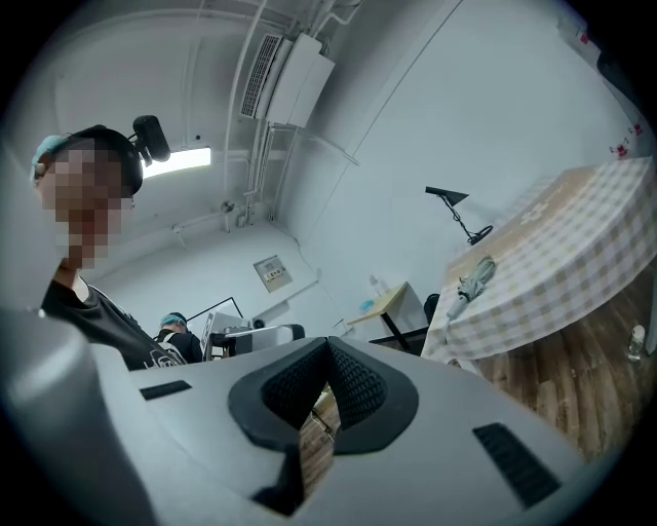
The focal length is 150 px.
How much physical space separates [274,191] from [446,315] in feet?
9.628

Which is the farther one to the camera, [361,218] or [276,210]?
[276,210]

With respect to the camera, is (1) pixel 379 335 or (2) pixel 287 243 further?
(2) pixel 287 243

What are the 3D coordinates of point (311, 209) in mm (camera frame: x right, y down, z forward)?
(-248, -809, 2294)

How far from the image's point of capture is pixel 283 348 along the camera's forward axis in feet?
0.296

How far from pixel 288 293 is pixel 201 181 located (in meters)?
2.096

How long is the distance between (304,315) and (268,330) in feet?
7.737

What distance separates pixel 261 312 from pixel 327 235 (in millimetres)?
1478

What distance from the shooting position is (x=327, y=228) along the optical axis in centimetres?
220.3

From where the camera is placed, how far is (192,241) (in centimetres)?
208.0

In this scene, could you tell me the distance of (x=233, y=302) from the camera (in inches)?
61.79

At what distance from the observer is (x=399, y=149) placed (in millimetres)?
1177

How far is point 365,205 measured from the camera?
166.2 centimetres

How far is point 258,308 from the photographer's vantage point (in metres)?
2.073

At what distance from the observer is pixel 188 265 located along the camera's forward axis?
1.895 meters

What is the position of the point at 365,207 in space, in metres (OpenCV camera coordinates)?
(0.430, -0.619, 1.667)

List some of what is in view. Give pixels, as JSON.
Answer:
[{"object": "umbrella", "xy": [474, 278]}]

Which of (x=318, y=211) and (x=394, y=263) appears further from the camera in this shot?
(x=318, y=211)
